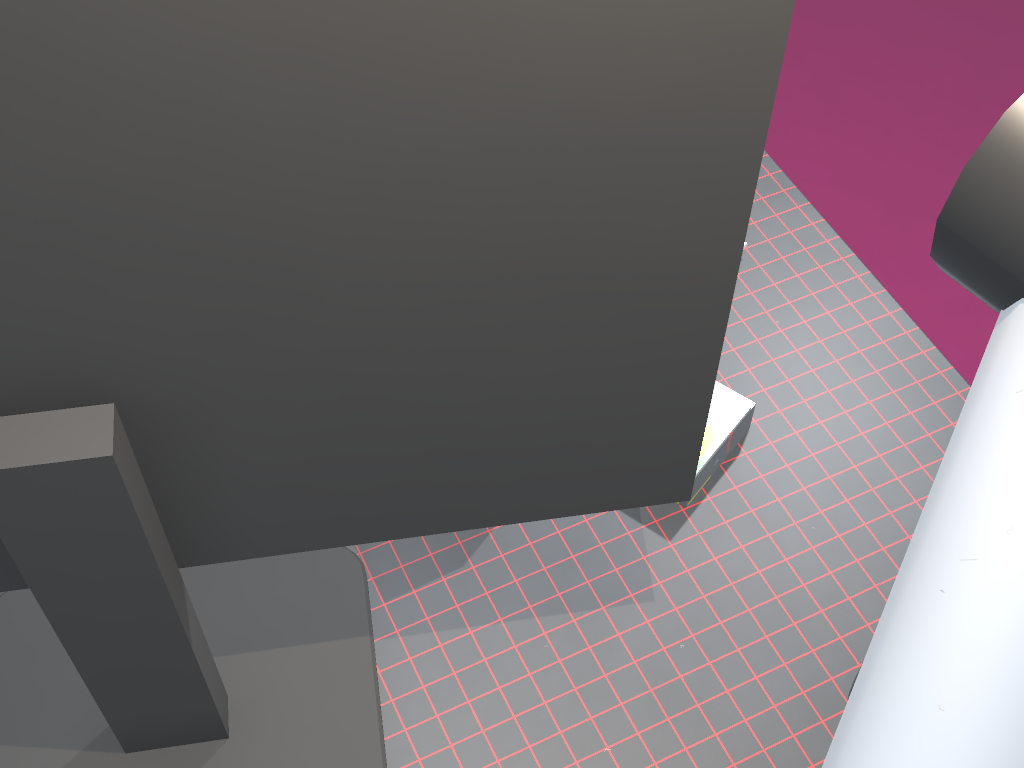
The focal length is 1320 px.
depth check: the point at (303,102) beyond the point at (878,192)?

nope

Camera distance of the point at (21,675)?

Looking through the camera, the point at (21,675) is about 73.6 cm away.

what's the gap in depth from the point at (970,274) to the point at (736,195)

Relative to the point at (970,274), the point at (736,195) is further back by 12.7 cm.

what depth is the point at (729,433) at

The point at (729,433) is at a depth of 81.6 cm.

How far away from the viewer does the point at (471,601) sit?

The distance from the camera to the point at (471,601) is 77.7 cm.

